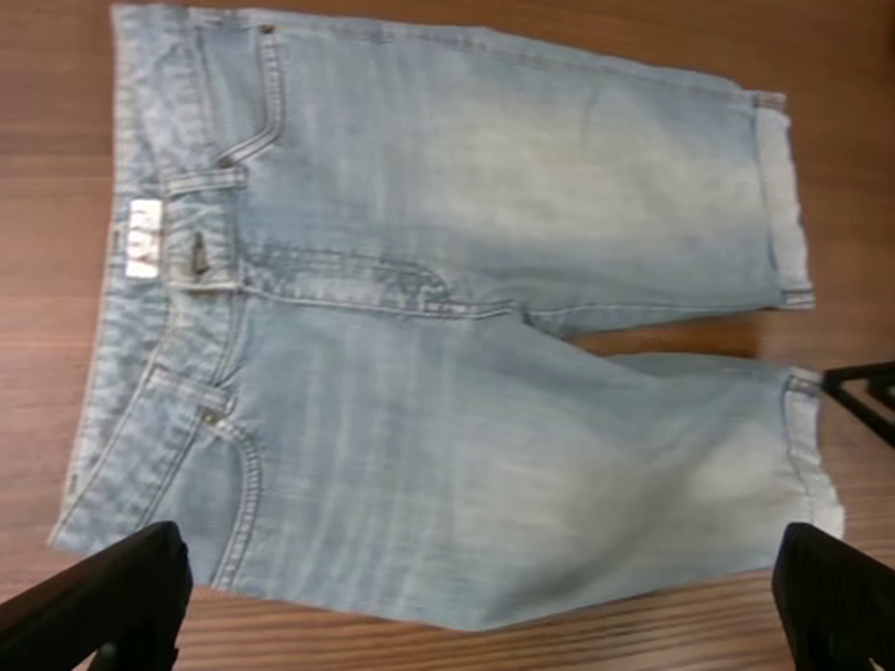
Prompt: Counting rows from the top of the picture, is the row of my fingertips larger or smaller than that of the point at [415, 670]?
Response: Smaller

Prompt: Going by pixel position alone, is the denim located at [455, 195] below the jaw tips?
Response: No

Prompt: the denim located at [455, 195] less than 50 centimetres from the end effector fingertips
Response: Yes

